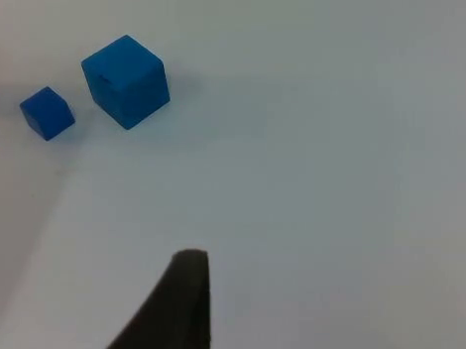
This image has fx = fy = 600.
> What width must the gripper clear to close on the small blue block at (47, 110) in cm? Digits only.
3.4
> Range to the small blue block at (47, 110) in cm? Digits only.
49.6
